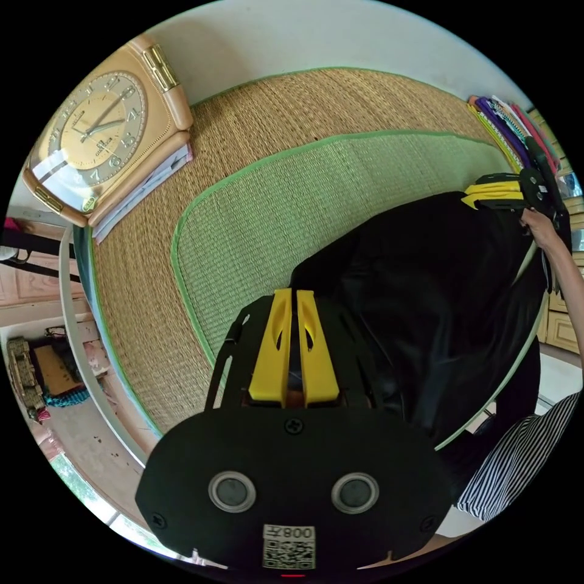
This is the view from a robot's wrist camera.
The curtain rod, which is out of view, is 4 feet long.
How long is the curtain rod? 4 feet
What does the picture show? A fisheye view from a black gripper with yellow fingers shows black fabric on woven mats, with a clock at the upper left and a person holding a similar gripper on the right.
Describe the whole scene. A black gripper with yellow jaws reaches over a piece of black fabric lying on a green mat, which rests on a larger tan woven mat. A clock in a tan case stands at the upper left, and a row of colorful items is at the upper right. On the right, a person in striped clothing holds a second gripper with yellow jaws.
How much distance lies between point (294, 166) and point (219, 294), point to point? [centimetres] My estimate is 21.6 cm.
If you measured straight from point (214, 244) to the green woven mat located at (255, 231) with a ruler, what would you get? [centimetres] I'd say 6.3 cm.
